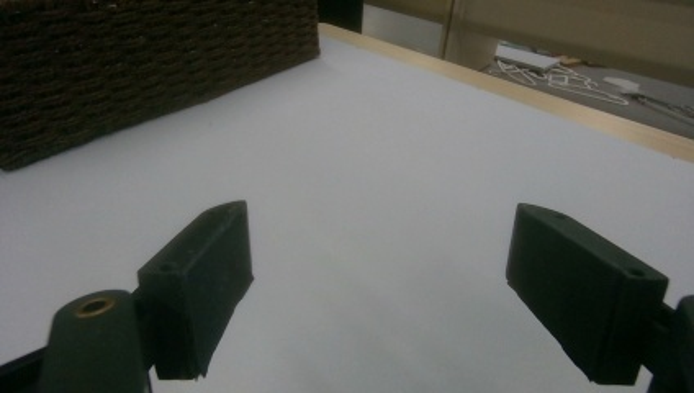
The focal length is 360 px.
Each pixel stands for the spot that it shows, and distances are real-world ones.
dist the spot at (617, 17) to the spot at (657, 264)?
Around 1485mm.
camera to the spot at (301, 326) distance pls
Around 201mm.
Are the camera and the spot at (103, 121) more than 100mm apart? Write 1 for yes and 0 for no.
1
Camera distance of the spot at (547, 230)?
Around 83mm.
